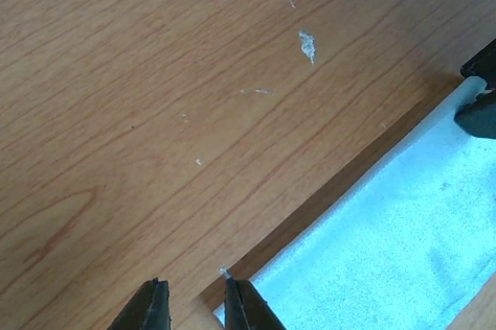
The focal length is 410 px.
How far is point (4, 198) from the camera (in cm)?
13.2
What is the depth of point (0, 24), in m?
0.14
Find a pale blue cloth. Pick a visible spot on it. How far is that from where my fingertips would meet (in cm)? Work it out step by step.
Where the fingertips would meet: at (196, 307), depth ≈ 9.5 cm
Pale blue cloth: at (373, 282), depth ≈ 15.1 cm
Ahead = object depth - fingertip depth = 15.1 - 9.5 = 5.6 cm
Right of the fingertips ≈ 6.6 cm
Down from the fingertips ≈ 1.1 cm
Total distance = √(ahead² + right² + down²) = √(5.6² + 6.6² + 1.1²) = 8.7 cm
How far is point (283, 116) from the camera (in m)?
0.15
